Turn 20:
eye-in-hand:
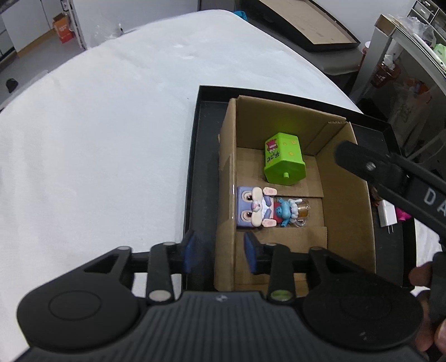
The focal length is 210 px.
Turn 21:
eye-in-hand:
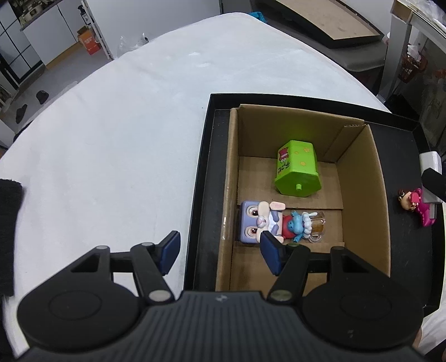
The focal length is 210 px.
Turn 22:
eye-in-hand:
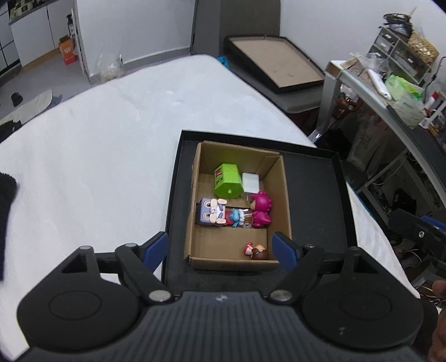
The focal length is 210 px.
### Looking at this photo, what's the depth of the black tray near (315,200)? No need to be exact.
approximately 452 mm

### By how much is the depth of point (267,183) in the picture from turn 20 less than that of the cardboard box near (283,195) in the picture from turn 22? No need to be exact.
72 mm

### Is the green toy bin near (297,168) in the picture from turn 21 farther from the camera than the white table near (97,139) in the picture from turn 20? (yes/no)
no

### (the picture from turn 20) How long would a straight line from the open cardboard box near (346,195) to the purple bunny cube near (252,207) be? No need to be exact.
approximately 119 mm

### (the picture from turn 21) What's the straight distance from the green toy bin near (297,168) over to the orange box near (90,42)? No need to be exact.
approximately 2143 mm

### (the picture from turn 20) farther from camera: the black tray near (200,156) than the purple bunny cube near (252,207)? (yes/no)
yes

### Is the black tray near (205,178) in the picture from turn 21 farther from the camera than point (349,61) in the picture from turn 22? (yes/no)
no

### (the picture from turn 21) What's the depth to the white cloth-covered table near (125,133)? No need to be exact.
approximately 332 mm

